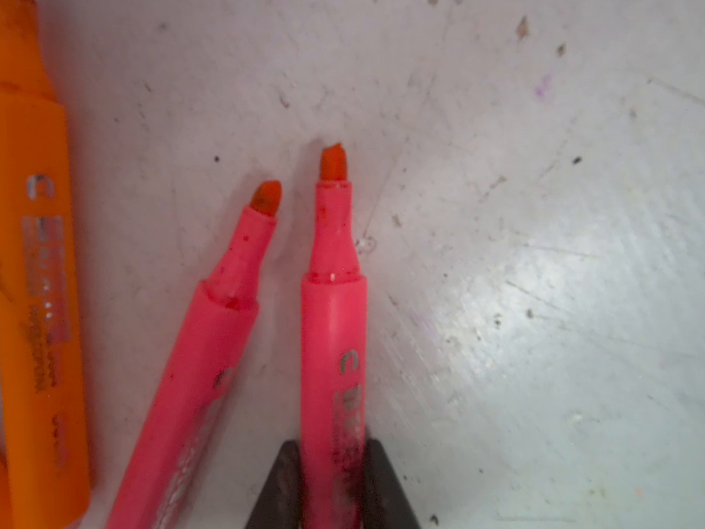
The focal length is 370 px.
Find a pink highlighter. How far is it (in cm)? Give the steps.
Pixel: (221, 316)
Edge pixels: (161, 379), (221, 402)
Apparent span = √((221 − 161)² + (402 − 379)²) = 64 px
Physical span ≈ 1.4 cm
Distance = focal length × physical span / apparent span = 370 × 1.4 / 64 = 8.1 cm
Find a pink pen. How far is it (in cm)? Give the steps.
Pixel: (332, 285)
Edge pixels: (301, 368), (365, 368)
Apparent span = 365 − 301 = 64 px
Physical span ≈ 1.4 cm
Distance = focal length × physical span / apparent span = 370 × 1.4 / 64 = 8.1 cm
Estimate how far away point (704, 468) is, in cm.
9.4
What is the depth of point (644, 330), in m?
0.089
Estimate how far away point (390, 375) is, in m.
0.093
